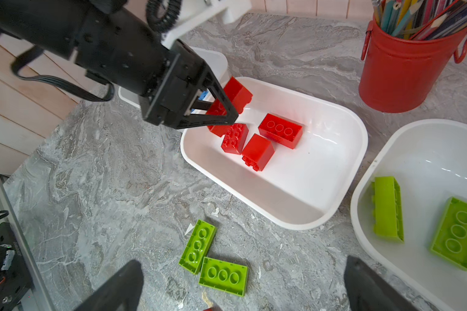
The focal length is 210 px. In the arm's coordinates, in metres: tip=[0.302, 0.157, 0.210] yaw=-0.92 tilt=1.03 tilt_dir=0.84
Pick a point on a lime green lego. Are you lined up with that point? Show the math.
Lime green lego: pixel (458, 234)
Where the gripper would land if it went straight down: (292, 281)
Offset right in the image ~ 0.182 m
Offset up in the image ~ 0.042 m
Image right, in the arm's axes = (cos(yaw), sin(yaw)) = (cos(-0.92), sin(-0.92)) = (0.606, -0.796)
Image up, in the arm's axes = (-sin(yaw), cos(yaw)) = (0.796, 0.606)
Move = offset right * image right + offset up * image up = 0.182 * (0.606, -0.796) + 0.042 * (0.796, 0.606) = (0.144, -0.119) m
Goal = tip + move = (0.302, 0.157) + (0.144, -0.119) = (0.446, 0.038) m
Length of the move = sqrt(0.144**2 + (-0.119)**2) = 0.187 m
Lined up (within 0.02 m)? 0.187 >= 0.02, so no
